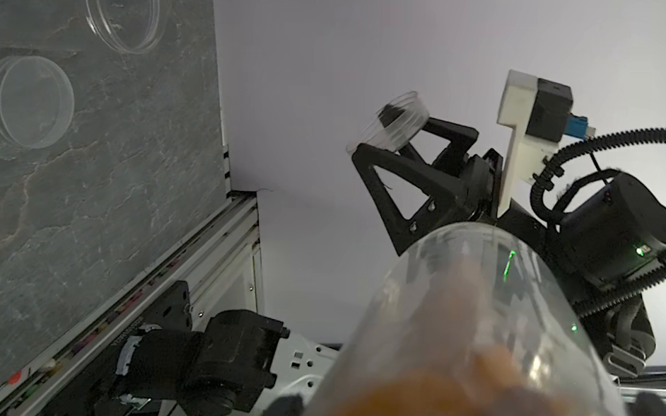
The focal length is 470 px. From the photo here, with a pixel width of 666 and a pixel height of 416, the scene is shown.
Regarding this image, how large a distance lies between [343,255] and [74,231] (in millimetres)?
435

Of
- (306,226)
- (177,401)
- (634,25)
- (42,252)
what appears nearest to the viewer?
(42,252)

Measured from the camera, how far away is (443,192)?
27.2 cm

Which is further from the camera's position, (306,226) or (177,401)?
(306,226)

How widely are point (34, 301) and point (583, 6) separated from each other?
0.675 metres

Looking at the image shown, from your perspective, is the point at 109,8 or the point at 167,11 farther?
the point at 167,11

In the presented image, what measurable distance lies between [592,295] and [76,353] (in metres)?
0.435

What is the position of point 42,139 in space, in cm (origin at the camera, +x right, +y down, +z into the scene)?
(-20.9, -5.2, 42.3)

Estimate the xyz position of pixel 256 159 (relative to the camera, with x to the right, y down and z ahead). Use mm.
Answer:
(-109, -76, 804)

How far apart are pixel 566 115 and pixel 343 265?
61.1 centimetres

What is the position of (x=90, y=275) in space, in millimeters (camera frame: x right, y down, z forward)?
(-204, 51, 501)

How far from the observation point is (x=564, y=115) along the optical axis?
0.259 meters

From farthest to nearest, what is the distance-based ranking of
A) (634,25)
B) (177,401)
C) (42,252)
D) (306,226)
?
1. (306,226)
2. (634,25)
3. (177,401)
4. (42,252)

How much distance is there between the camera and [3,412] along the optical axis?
1.463 ft

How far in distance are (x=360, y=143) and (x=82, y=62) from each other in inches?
11.07

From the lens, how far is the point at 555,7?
60.1 centimetres

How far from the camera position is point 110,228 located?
1.699 feet

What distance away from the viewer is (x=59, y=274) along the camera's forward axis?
1.535 ft

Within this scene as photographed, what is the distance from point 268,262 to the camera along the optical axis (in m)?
0.875

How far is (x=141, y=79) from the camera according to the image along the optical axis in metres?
0.529

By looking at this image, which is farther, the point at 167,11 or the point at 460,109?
the point at 460,109

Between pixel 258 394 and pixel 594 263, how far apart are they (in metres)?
0.347

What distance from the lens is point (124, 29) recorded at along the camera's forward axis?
49.4 cm
